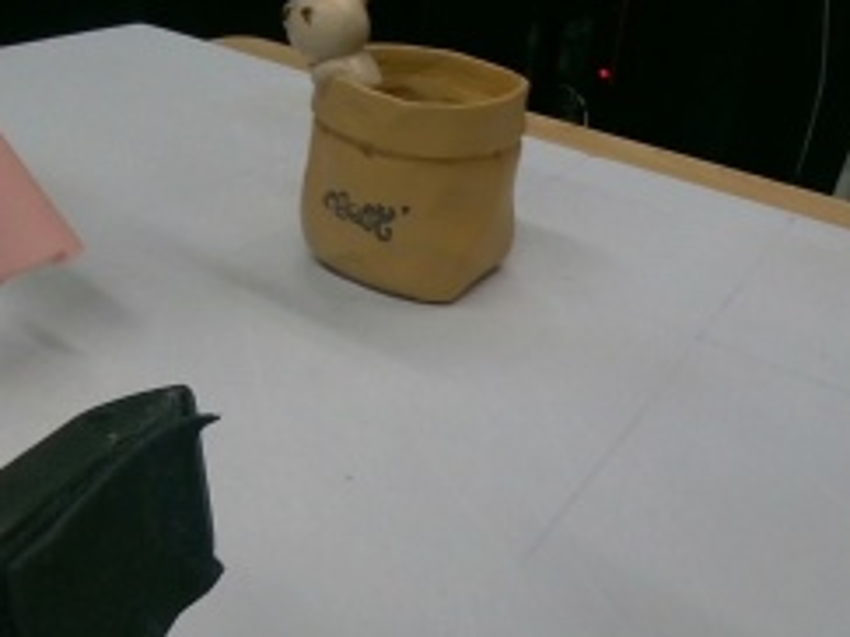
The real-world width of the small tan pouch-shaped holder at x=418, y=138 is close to 7 cm.
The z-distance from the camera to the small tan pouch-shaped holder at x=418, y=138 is 25 cm.
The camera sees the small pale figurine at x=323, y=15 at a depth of 25 cm.
